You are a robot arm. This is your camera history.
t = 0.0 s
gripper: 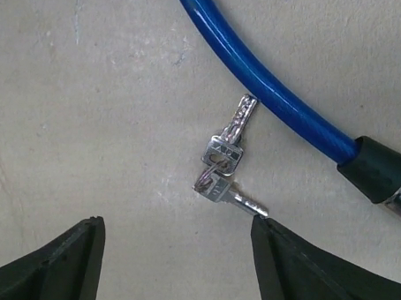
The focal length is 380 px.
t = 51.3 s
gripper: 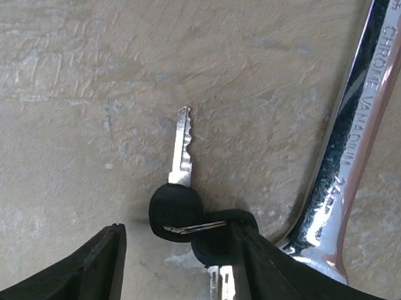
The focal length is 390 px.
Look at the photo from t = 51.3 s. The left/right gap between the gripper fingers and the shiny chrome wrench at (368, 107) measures 0.071 meters to the right.
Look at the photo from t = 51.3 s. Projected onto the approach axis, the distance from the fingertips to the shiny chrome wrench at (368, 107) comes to 0.028 meters.
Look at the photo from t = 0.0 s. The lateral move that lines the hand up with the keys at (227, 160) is 0.024 meters to the right.
